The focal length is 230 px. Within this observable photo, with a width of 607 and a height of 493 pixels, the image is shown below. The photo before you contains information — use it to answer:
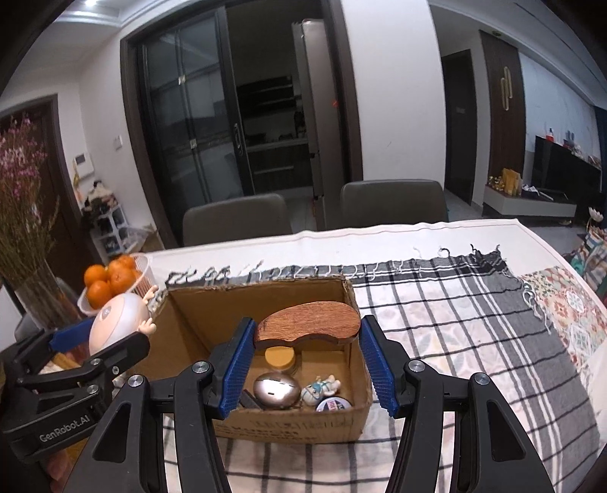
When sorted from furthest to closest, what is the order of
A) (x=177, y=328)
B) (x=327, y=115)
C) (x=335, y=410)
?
(x=327, y=115) → (x=177, y=328) → (x=335, y=410)

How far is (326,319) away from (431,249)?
1.694ft

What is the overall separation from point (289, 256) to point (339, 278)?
34.3 cm

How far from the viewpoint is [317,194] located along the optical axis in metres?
1.725

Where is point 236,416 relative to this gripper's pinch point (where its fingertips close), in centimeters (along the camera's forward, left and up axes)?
(1.9, 5.6, -8.5)

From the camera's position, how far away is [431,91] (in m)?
1.011

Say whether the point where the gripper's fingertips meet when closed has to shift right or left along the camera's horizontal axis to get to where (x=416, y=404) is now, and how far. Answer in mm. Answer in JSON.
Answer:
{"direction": "right", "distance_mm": 32}

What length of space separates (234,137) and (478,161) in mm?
2699

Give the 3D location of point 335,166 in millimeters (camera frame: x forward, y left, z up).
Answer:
(1556, -206, 672)

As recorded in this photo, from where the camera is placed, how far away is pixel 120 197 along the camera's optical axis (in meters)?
1.401

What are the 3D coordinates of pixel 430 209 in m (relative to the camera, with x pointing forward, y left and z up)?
(0.681, -0.407, 0.170)

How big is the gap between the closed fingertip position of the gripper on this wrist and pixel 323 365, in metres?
0.215

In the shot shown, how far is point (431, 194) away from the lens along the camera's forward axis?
0.676 metres

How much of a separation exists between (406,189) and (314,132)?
1038 millimetres

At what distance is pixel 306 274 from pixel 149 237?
1578 millimetres

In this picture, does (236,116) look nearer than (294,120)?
Yes

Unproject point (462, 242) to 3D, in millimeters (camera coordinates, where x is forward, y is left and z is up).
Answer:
(537, -424, 50)

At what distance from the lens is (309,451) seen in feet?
0.709

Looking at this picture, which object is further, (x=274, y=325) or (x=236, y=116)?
(x=236, y=116)

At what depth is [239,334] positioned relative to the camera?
0.320 ft

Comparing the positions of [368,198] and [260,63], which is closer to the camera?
[368,198]

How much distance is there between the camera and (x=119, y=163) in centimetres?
124.8

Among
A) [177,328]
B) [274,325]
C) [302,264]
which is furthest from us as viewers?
[302,264]

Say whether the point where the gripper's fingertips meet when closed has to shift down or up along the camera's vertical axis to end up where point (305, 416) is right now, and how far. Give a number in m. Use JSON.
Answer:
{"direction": "down", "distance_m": 0.074}

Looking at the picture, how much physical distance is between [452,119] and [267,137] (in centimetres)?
275.2

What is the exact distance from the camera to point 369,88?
1.052 metres

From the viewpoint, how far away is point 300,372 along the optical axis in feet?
1.006
